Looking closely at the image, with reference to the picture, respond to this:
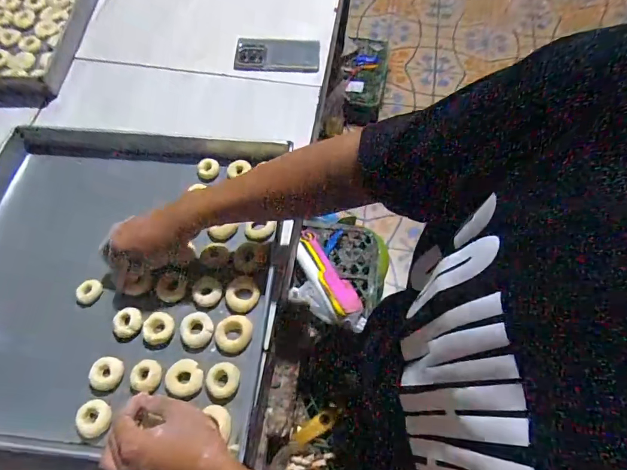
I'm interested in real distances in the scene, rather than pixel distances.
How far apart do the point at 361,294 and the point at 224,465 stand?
410 mm

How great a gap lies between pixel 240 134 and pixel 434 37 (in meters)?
1.892

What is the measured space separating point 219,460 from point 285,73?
0.658 m

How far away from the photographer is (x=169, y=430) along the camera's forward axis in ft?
1.365

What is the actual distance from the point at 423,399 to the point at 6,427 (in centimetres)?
62.7

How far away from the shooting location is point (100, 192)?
68.8 centimetres

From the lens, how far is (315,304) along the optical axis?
72.2cm

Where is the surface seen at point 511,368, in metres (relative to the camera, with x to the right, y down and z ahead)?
(0.125, 0.084, 0.255)

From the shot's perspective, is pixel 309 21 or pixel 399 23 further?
pixel 399 23

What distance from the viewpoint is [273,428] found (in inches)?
23.84

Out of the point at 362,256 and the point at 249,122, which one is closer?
the point at 362,256

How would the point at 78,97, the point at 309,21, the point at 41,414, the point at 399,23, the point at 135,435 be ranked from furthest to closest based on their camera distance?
1. the point at 399,23
2. the point at 309,21
3. the point at 78,97
4. the point at 41,414
5. the point at 135,435

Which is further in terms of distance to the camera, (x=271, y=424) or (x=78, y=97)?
(x=78, y=97)

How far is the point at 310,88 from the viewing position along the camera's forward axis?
0.793 metres

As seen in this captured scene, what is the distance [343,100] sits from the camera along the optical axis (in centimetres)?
184.7

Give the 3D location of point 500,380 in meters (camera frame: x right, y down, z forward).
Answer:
(0.121, 0.094, 0.263)

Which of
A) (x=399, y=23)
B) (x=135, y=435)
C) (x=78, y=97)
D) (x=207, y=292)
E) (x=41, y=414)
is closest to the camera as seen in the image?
(x=135, y=435)

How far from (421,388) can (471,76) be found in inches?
84.38

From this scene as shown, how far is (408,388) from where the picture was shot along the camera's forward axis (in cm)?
38.3

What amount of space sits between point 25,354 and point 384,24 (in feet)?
7.847

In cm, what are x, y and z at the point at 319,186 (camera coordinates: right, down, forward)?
(0.6, -5.5, 46.2)

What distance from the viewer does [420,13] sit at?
2407 mm

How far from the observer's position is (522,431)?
0.241 metres
